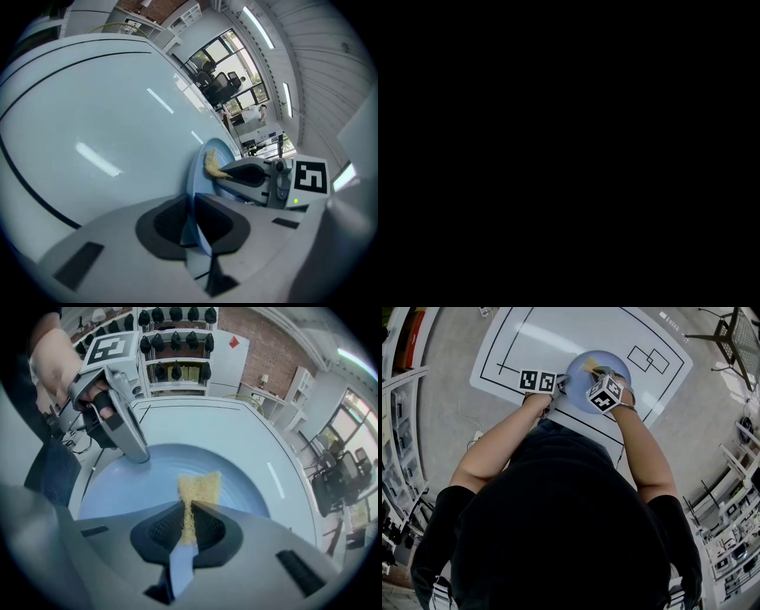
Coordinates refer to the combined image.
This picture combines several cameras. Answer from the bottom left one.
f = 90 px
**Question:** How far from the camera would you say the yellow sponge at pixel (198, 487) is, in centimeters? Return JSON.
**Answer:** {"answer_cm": 11.4}

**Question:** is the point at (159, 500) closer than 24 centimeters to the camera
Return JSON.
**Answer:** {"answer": true}

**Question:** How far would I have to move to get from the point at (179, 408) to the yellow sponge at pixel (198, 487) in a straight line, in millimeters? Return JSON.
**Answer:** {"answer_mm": 280}

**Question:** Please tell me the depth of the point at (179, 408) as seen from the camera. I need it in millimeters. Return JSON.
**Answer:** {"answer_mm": 293}

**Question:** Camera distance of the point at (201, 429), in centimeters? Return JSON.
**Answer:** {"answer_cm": 22.4}

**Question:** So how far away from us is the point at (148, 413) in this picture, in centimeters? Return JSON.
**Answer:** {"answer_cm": 27.6}

